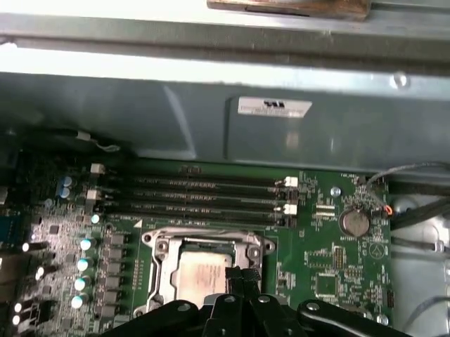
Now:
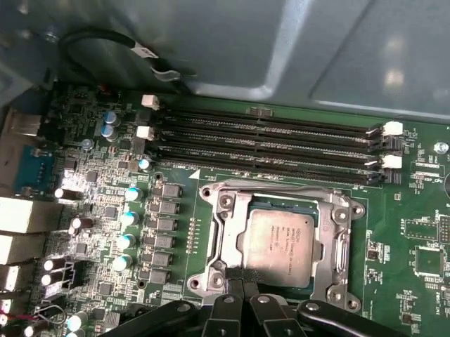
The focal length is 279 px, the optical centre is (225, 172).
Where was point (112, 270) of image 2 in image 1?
[72, 307]
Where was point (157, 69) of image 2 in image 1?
[101, 145]
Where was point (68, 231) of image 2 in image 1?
[35, 276]
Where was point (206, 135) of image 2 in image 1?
[146, 191]
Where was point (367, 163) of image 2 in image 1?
[275, 209]
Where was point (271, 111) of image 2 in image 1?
[198, 168]
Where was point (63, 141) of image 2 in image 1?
[30, 201]
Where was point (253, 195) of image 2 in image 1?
[183, 239]
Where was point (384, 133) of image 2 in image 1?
[286, 184]
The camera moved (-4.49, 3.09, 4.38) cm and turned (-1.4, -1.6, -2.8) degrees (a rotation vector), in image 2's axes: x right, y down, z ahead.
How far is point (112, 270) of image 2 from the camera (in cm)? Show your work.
Match in image 1: (72, 307)
Lens distortion: small
With the camera's turn undone = (72, 307) rotated by (1.4, 1.6, 2.8) degrees = (78, 290)
Disparity in x = 78 - 112 = -34 px
Pixels from centre = 78 - 225 = -147 px
Depth = (focal length * move right - pixels from centre * move ahead) / disparity = (279 * (-4.49) - (-147) * 4.38) / (-34) = (-1252.71 - (-643.86)) / (-34) = -608.85 / (-34) = 17.9 cm
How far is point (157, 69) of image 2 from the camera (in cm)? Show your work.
Match in image 1: (101, 145)
Lens distortion: small
With the camera's turn undone = (101, 145) rotated by (1.4, 1.6, 2.8) degrees = (111, 133)
Disparity in y = 133 - 69 = 64 px
Pixels from centre = 133 - 172 = -39 px
Depth = (focal length * move down - pixels from centre * move ahead) / disparity = (279 * 3.09 - (-39) * 4.38) / 64 = (862.11 - (-170.82)) / 64 = 1032.93 / 64 = 16.1 cm
